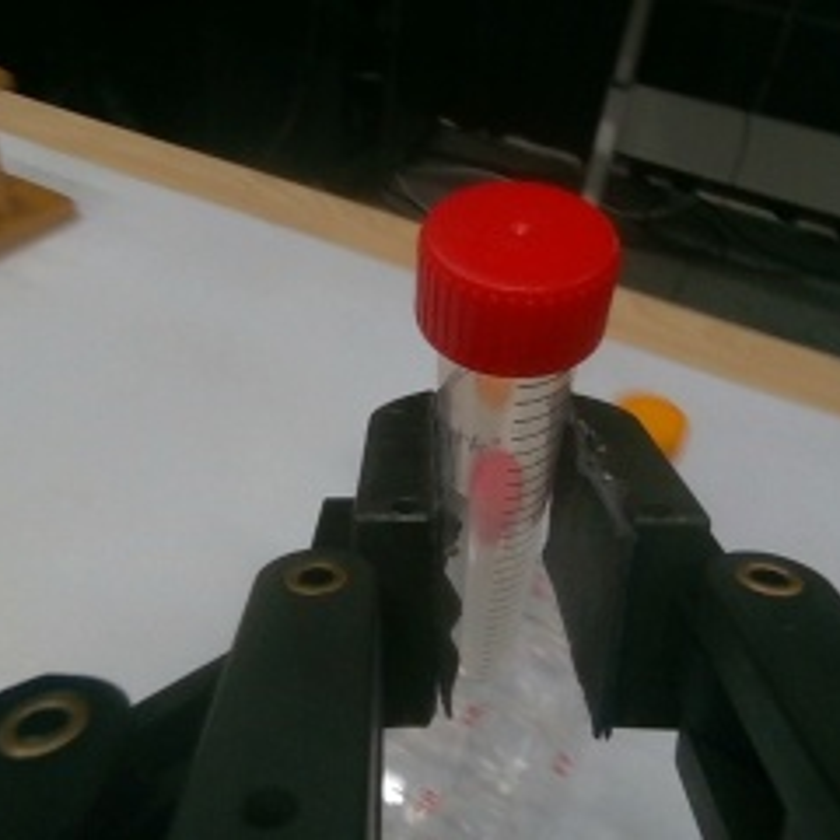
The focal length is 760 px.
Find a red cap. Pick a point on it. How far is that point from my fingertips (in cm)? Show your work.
Where the fingertips would meet: pixel (482, 478), depth ≈ 11.2 cm
Red cap: pixel (519, 243), depth ≈ 6.8 cm
Ahead = object depth - fingertip depth = 6.8 - 11.2 = -4.4 cm
Right of the fingertips ≈ 0.0 cm
Down from the fingertips ≈ -2.4 cm
Total distance = √(ahead² + right² + down²) = √((-4.4)² + 0.0² + (-2.4)²) = 5.0 cm
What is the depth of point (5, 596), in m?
0.277
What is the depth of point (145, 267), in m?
0.451
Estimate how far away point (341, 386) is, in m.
0.386
